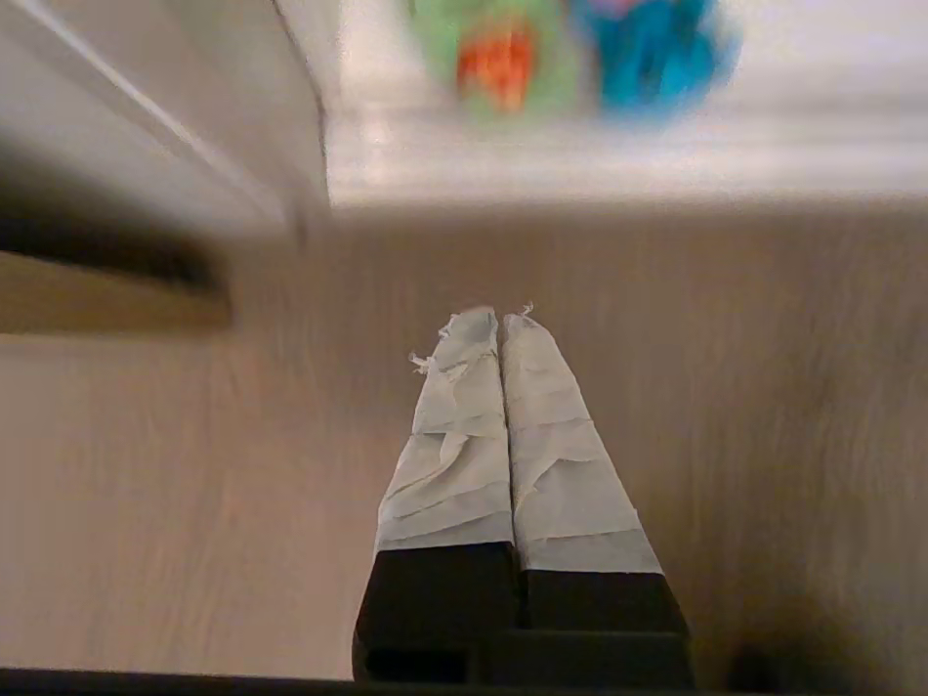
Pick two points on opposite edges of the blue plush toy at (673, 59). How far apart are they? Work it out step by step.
Physical span ≈ 12.0 cm
Opposite edges: (599, 59), (733, 59)
Span in pixels = 733 - 599 = 134 px
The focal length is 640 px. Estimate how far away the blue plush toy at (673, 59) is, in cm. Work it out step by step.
Depth = focal length × physical span / span in pixels = 640 × 12.0 / 134 = 57.3 cm
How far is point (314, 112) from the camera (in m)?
0.599
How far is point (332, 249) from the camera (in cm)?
69.7
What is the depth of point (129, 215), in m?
0.538
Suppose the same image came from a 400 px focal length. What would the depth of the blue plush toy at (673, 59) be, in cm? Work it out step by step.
Depth = focal length × physical span / span in pixels = 400 × 12.0 / 134 = 35.8 cm
